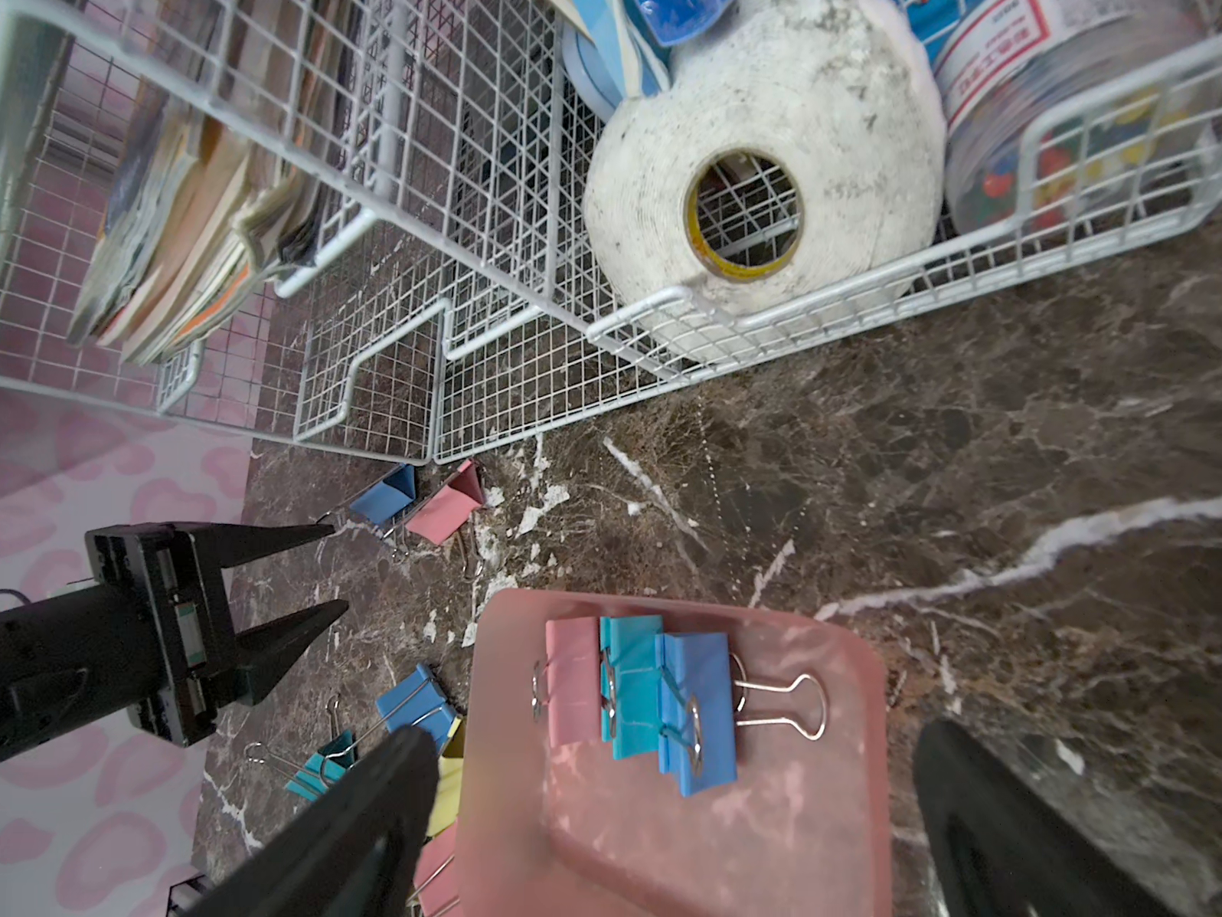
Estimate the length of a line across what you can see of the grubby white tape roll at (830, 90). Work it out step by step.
True size ~ 11.6 cm
Edges: (585, 220), (934, 84)
Size in the image = sqrt((934 - 585)**2 + (220 - 84)**2) = 375 px
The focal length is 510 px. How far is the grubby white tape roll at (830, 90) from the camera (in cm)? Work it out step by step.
Distance = focal length * true size / size in the image = 510 * 11.6 / 375 = 15.8 cm
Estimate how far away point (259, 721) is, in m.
0.476
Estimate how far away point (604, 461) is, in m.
0.276
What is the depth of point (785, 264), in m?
0.181
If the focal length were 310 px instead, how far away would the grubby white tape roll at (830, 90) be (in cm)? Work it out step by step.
Distance = focal length * true size / size in the image = 310 * 11.6 / 375 = 9.6 cm
